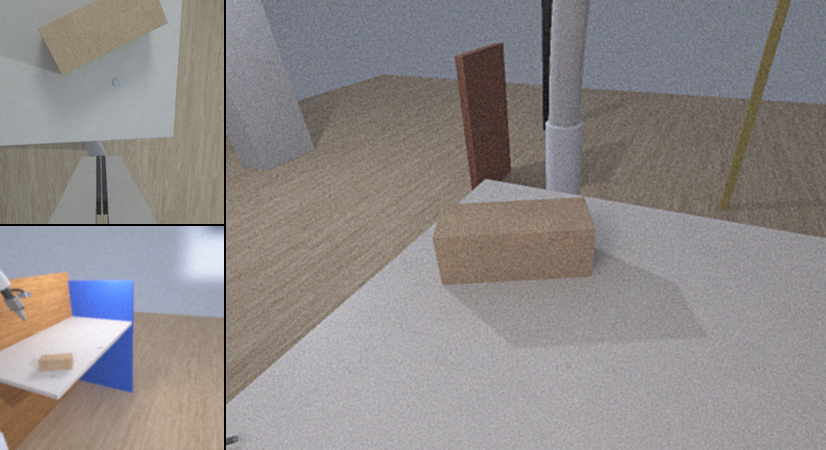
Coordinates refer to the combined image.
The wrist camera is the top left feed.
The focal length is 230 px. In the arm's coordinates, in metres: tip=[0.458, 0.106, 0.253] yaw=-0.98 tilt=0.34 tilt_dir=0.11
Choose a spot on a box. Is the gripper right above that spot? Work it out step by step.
Box: at (102, 27)
Going straight down, the gripper lands at: (71, 93)
Offset right in the picture ≈ 0.049 m
Offset up in the picture ≈ 0.106 m
Picture right, in the arm's axes = (cos(yaw), sin(yaw)) = (cos(-0.98), sin(-0.98)) = (0.557, -0.830)
Picture up, in the arm's axes = (-sin(yaw), cos(yaw)) = (0.830, 0.557)
Move = offset right × picture right + offset up × picture up = 0.049 × (0.557, -0.830) + 0.106 × (0.830, 0.557) = (0.115, 0.018) m
Target = tip + move = (0.458, 0.106) + (0.115, 0.018) = (0.573, 0.124) m
Length of the move = √(0.115² + 0.018²) = 0.116 m
Lined up (within 0.02 m)? 0.116 ≥ 0.02, so no
